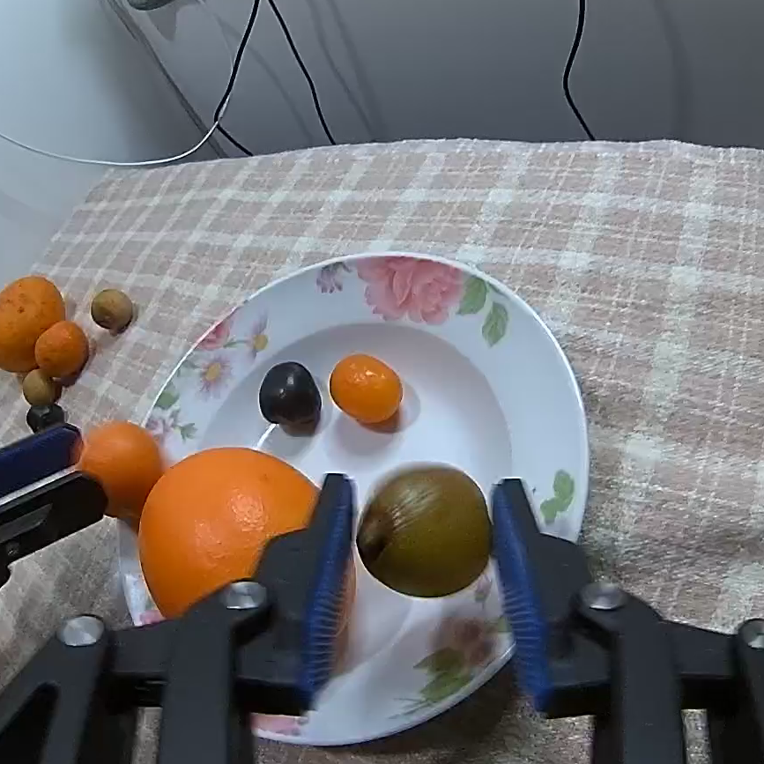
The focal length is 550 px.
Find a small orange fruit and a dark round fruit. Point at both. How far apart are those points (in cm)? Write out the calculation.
Small orange fruit: pixel (367, 389), depth ≈ 19.3 cm
Dark round fruit: pixel (288, 397), depth ≈ 20.6 cm
Difference across the image ≈ 3.2 cm
Depth difference = 20.6 - 19.3 = 1.3 cm
Total distance = sqrt(difference across the image^2 + depth difference^2) = sqrt(3.2^2 + 1.3^2) = 3.5 cm
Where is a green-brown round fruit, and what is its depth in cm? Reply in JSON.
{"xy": [425, 529], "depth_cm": 10.9}
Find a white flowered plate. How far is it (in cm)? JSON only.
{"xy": [493, 405], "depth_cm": 17.9}
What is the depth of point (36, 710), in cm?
4.7
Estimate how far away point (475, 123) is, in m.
0.46
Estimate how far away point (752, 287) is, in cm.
18.5
